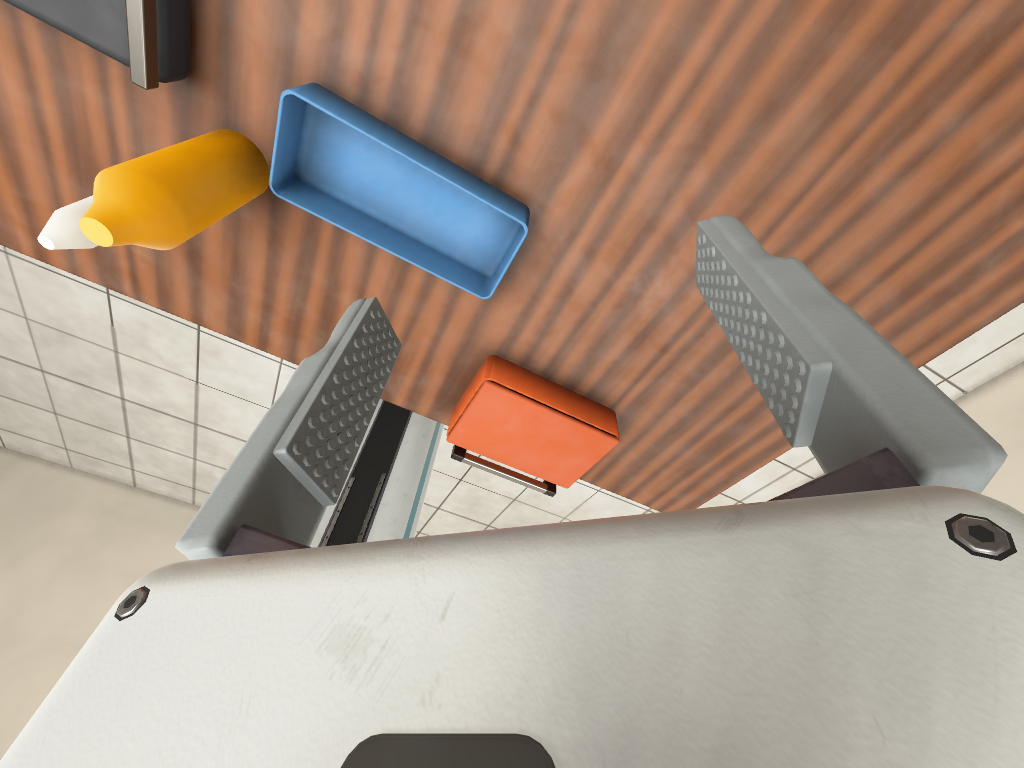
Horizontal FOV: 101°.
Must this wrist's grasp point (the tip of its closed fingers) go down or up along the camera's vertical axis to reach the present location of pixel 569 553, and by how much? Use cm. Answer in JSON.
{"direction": "down", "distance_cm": 4.9}

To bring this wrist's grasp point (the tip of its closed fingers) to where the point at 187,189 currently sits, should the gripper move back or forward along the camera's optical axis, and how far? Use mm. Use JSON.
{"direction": "forward", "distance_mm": 178}

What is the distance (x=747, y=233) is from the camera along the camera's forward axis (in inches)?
4.40

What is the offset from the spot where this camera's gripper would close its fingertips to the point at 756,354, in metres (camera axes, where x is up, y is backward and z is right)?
(-0.025, 0.048, 0.048)

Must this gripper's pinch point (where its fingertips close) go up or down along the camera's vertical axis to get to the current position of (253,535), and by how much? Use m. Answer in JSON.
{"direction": "down", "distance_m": 0.060}

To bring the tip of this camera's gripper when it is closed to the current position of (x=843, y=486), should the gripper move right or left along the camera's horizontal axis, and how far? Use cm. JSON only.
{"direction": "right", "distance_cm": 3.9}

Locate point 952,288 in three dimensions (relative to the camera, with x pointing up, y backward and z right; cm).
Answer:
(9.9, -44.0, 45.7)

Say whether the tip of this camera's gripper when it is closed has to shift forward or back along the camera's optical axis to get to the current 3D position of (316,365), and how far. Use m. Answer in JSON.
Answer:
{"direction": "back", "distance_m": 0.025}

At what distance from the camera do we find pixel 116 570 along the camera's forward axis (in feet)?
6.81

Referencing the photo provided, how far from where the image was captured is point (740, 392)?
1.812ft

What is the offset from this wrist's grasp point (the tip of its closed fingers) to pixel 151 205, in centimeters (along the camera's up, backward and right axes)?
(9.5, -15.7, -26.1)

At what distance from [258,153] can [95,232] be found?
0.550 ft

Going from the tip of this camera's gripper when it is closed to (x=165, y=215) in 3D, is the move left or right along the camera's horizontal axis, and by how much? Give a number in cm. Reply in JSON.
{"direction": "left", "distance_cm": 25.7}

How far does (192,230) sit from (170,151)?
2.47 inches

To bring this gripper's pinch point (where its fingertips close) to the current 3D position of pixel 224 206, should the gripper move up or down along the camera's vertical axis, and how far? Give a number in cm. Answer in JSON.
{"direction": "up", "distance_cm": 12.0}

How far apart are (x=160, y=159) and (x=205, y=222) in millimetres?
48

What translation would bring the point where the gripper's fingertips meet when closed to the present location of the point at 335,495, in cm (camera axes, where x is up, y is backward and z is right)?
(-5.9, 3.5, -5.1)

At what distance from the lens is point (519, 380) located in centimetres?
52.6

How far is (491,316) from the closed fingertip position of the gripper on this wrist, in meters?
0.37

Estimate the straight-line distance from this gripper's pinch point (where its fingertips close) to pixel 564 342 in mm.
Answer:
383
